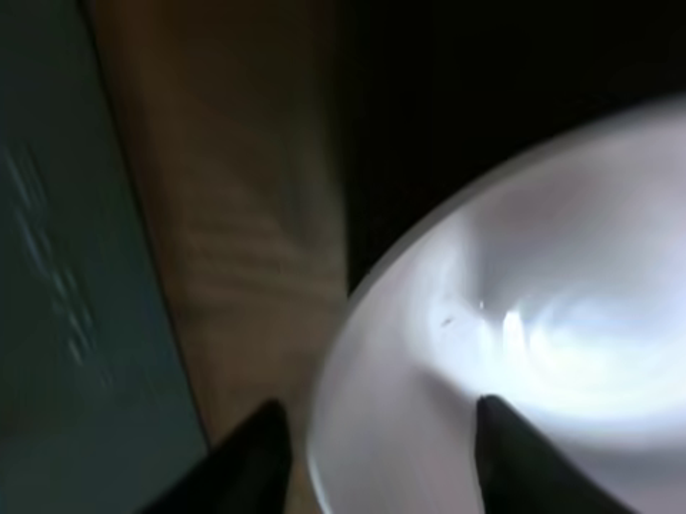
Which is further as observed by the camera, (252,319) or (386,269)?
(252,319)

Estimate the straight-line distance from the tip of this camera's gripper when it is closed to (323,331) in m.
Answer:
0.035

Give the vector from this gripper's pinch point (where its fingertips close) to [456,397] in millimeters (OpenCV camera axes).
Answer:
(24, 3, 25)

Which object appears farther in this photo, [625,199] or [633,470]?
[633,470]

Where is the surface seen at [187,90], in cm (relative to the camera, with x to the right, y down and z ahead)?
(-3.4, -3.7, 10.5)

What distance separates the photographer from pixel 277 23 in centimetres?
9.3

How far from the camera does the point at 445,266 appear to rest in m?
0.105

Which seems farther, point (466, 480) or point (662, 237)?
point (466, 480)

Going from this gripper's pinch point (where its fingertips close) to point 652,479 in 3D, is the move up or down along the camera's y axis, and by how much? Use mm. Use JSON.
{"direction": "down", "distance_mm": 23}

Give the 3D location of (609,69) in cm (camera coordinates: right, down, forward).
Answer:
(4.9, -3.4, 8.1)

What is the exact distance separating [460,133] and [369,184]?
2.2cm

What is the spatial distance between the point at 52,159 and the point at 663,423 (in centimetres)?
15.8

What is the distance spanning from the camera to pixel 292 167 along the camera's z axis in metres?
0.106

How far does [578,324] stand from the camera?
10.3 centimetres

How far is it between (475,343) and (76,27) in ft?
0.377

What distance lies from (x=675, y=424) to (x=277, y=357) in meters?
0.104

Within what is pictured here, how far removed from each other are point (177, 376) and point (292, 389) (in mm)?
35

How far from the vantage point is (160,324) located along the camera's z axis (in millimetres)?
135

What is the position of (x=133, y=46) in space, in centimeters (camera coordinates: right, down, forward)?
(-4.5, -4.6, 10.4)

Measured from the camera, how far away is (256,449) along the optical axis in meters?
0.071

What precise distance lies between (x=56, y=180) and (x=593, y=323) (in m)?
0.128

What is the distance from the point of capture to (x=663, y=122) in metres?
0.082

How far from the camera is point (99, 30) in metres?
0.104

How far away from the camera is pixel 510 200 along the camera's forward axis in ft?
0.311

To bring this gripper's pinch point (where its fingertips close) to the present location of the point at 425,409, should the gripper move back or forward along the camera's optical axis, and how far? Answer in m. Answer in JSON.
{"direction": "forward", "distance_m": 0.025}

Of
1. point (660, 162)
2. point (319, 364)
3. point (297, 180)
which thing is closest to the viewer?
point (660, 162)

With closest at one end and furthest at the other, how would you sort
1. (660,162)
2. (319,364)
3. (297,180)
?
(660,162) < (297,180) < (319,364)
